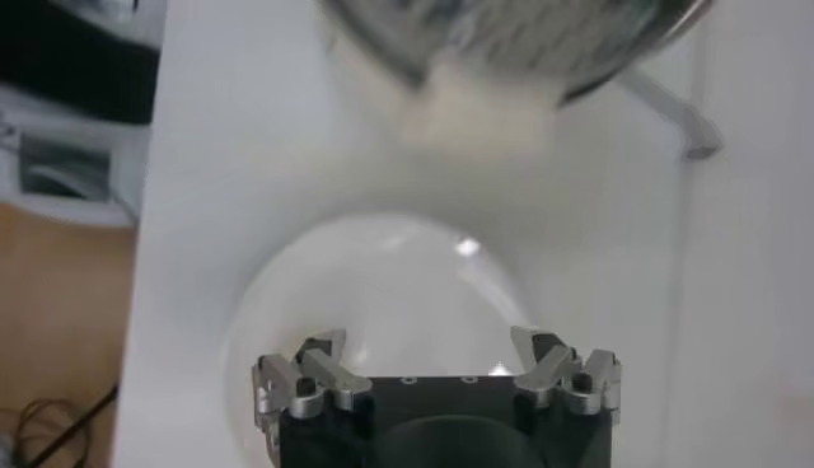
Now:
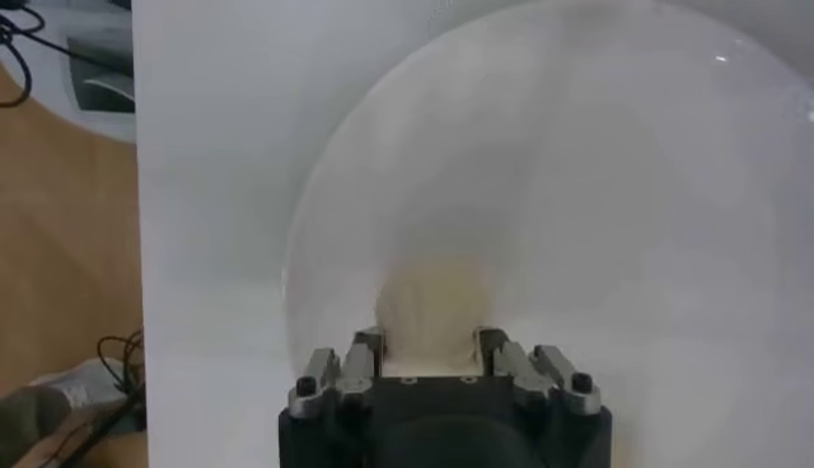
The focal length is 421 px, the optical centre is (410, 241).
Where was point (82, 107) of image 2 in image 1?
[23, 191]
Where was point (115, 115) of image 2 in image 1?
[53, 198]
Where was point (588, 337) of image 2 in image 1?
hidden
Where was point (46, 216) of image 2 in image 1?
out of view
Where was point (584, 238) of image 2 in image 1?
[395, 324]
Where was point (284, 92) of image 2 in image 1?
[231, 241]
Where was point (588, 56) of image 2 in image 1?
[392, 234]
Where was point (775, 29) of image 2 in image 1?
[485, 222]
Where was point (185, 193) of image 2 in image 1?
[165, 296]
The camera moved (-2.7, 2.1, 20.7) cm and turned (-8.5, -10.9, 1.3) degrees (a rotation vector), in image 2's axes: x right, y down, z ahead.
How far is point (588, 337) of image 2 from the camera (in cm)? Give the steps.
Match in image 1: hidden, so can't triangulate
Estimated depth: about 24.0 cm
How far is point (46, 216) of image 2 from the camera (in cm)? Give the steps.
Match in image 1: out of view, so can't triangulate
Estimated depth: about 98.9 cm
